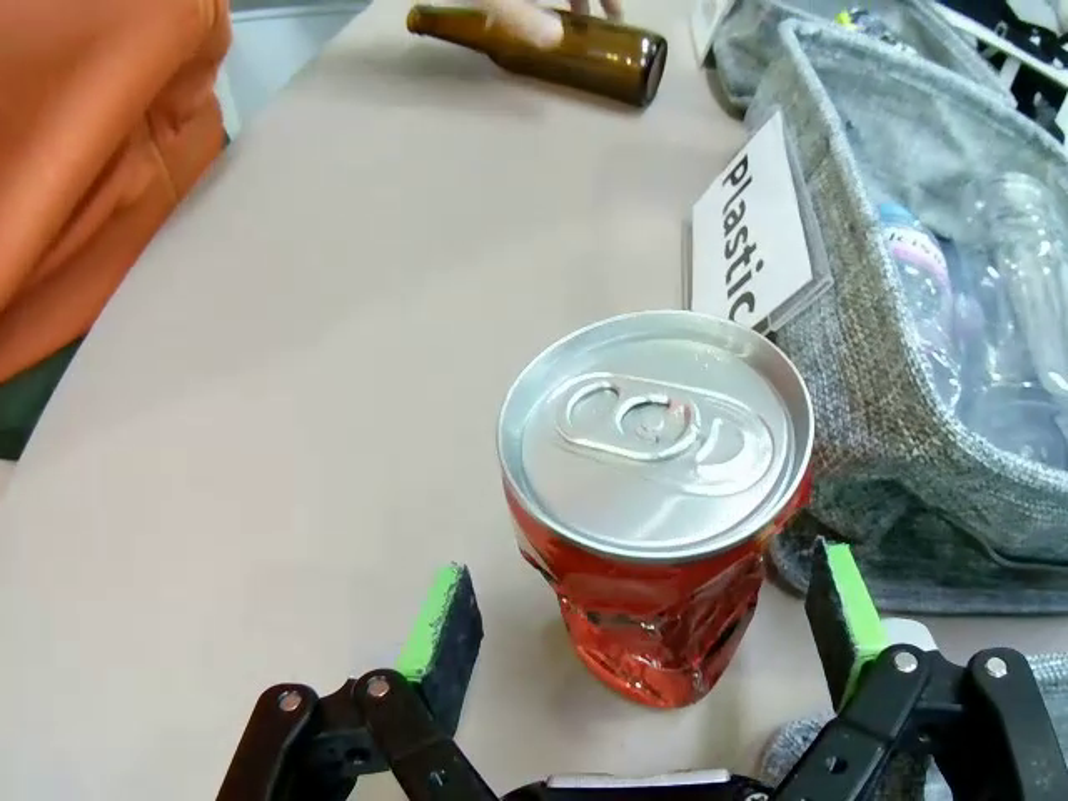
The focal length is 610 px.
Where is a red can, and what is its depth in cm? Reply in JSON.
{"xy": [654, 503], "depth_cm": 8.7}
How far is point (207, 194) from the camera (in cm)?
30.6
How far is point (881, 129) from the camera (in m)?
0.299
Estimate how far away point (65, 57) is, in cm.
19.0
